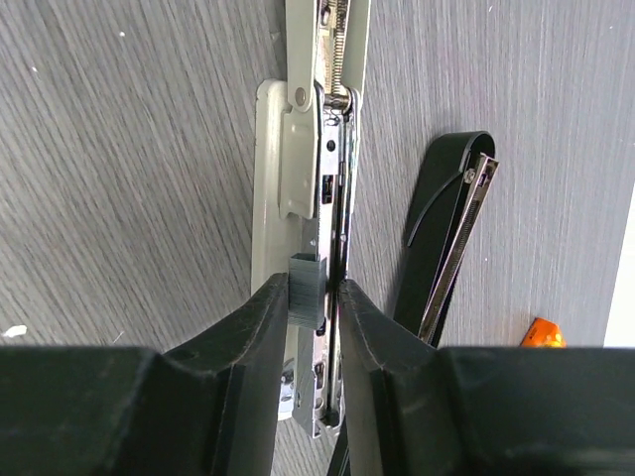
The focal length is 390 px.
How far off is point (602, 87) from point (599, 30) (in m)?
0.047

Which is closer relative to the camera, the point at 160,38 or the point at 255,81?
the point at 160,38

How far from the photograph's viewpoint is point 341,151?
5.07 inches

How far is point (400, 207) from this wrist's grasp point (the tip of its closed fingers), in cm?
7.9

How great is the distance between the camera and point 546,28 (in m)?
0.237

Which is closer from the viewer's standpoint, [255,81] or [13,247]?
[13,247]

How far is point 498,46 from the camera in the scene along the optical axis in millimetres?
215

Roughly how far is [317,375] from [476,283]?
0.171 m

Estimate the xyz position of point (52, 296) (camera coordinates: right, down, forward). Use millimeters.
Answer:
(-84, 18, 121)

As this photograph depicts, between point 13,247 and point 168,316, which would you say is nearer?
point 13,247

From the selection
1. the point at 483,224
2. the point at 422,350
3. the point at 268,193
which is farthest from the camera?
the point at 483,224

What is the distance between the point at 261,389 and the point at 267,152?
0.079m

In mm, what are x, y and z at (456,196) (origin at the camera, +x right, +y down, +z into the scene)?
(67, -20, 189)

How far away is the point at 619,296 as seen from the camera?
0.486 metres

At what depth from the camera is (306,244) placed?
0.137 m

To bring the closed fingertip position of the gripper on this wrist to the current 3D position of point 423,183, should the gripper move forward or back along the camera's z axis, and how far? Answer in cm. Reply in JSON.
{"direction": "forward", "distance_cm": 5.3}

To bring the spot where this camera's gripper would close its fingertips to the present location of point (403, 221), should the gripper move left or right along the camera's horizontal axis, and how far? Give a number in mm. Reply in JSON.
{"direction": "right", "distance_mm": 48}

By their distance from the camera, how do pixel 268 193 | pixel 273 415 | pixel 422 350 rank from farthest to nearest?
pixel 268 193 → pixel 273 415 → pixel 422 350

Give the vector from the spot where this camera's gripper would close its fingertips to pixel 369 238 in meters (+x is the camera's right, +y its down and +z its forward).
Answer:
(0.028, -0.018, 0.047)

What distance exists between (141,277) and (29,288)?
3.2 centimetres

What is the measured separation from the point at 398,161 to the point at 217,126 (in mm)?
94

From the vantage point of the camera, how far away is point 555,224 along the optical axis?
319 millimetres

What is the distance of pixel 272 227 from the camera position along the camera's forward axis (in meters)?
0.139

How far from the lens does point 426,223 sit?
201mm

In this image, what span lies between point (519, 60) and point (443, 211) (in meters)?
0.115

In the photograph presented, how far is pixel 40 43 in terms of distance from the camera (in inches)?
4.09

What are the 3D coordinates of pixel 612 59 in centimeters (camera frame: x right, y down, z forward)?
(22.8, -13.8, 29.9)
